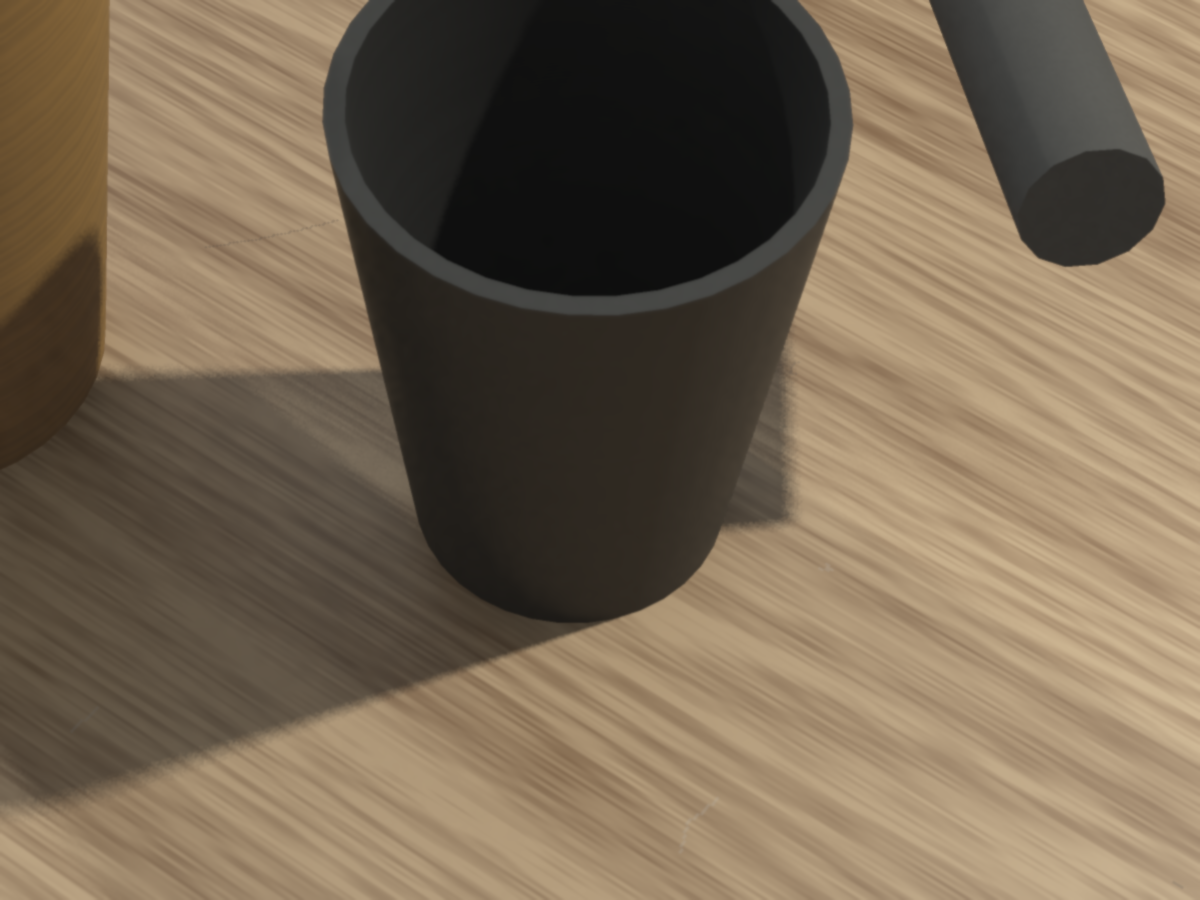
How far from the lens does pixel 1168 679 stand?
1.451ft

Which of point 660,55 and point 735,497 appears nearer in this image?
point 660,55

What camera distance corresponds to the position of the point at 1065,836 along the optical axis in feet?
1.40

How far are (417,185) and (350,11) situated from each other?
10.7 cm

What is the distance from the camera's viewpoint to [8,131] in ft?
1.27

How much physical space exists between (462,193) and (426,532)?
0.178 feet

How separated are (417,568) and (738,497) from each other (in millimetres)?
53

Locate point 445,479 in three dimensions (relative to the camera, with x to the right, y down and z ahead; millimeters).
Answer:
(-23, 4, 418)

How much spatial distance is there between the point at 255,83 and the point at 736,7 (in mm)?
132

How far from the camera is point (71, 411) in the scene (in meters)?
0.46

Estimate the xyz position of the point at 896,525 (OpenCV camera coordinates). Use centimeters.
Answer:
(4.7, 1.2, 45.7)

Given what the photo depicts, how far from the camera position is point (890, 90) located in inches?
20.15

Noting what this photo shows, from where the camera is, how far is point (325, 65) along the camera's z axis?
0.51m

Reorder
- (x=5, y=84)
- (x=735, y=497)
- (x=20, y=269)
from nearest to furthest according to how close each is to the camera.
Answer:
(x=5, y=84)
(x=20, y=269)
(x=735, y=497)

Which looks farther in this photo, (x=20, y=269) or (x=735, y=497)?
(x=735, y=497)

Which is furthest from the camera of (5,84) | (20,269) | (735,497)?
(735,497)

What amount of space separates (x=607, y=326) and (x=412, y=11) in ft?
0.20

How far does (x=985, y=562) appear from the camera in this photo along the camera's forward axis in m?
0.45

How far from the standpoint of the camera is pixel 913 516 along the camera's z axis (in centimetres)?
45.8

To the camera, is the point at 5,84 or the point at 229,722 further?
the point at 229,722

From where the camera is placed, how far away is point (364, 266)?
1.269 ft

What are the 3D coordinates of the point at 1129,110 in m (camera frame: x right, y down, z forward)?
(0.077, -0.050, 0.418)

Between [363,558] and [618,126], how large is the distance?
0.261ft
